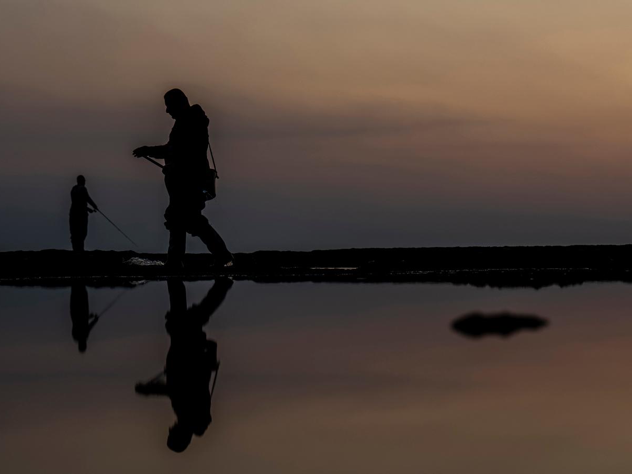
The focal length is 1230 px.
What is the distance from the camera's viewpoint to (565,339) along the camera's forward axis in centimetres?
823

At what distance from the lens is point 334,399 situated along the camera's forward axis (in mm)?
5621

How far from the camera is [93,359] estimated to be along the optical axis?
7.43 metres

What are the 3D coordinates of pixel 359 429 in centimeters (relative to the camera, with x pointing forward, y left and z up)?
(483, -17, -75)

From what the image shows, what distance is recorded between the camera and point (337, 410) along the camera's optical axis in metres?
5.29

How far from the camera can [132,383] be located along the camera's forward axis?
621cm

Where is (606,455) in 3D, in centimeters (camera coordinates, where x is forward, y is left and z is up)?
(424, -100, -75)

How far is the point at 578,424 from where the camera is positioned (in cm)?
485

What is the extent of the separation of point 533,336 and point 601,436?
3806 millimetres

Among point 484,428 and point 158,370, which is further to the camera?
point 158,370

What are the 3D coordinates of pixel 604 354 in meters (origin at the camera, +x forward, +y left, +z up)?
(7.46, -1.74, -0.71)

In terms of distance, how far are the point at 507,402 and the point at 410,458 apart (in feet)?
4.29

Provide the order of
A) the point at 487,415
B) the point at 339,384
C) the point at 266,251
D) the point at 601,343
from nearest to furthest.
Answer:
1. the point at 487,415
2. the point at 339,384
3. the point at 601,343
4. the point at 266,251

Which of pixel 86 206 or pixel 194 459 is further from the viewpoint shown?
pixel 86 206

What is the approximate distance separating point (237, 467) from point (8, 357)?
3.91 meters

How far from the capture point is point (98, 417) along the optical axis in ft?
17.0

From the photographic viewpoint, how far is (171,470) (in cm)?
410

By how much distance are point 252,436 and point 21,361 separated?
121 inches

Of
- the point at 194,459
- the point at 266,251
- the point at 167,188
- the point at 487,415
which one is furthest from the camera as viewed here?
the point at 266,251

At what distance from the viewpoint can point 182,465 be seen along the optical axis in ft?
13.7

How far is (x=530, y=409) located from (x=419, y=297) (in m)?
7.21

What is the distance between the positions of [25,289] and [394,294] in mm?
4763

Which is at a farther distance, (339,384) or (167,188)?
(167,188)
